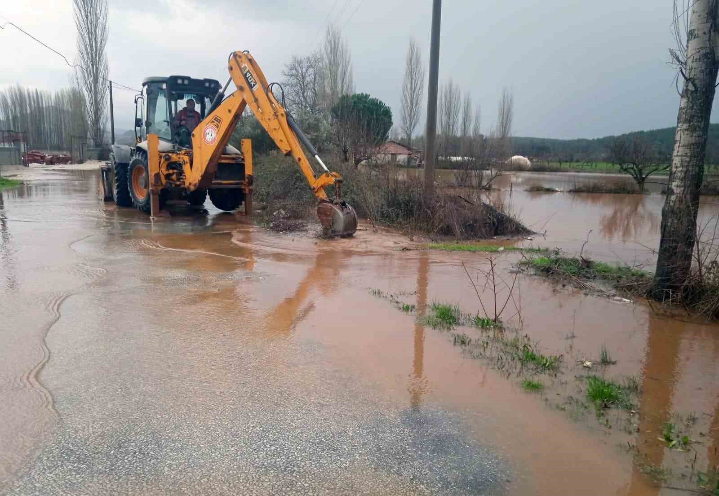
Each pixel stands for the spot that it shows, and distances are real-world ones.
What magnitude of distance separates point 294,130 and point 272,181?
6.26 m

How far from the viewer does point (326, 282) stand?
25.9 ft

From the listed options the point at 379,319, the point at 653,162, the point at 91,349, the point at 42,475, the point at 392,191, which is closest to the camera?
the point at 42,475

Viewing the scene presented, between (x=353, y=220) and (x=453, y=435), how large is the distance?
312 inches

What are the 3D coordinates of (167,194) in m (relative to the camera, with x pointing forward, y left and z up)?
(14.51, 5.25, 1.47)

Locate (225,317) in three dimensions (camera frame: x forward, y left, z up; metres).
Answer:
(6.18, 1.56, -0.82)

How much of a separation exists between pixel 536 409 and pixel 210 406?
2509 mm

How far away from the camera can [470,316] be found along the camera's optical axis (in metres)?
6.30

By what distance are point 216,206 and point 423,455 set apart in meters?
13.6

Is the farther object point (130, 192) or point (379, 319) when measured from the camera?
point (130, 192)

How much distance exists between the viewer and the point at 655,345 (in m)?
5.54

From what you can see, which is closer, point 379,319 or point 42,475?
point 42,475

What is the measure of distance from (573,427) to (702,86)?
5.01m

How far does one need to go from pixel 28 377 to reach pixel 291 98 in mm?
35263

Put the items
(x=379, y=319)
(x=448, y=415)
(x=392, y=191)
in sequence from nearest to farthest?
(x=448, y=415)
(x=379, y=319)
(x=392, y=191)

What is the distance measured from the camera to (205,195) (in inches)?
625

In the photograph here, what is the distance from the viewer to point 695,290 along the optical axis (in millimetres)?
6613

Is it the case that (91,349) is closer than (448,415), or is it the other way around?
(448,415)

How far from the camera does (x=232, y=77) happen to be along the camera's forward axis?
12.3 metres

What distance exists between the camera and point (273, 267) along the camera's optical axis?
888cm

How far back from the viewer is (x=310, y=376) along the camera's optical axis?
463 cm

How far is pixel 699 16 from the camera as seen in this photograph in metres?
6.48

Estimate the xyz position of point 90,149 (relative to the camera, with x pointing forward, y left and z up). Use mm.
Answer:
(42656, 21631, 7946)
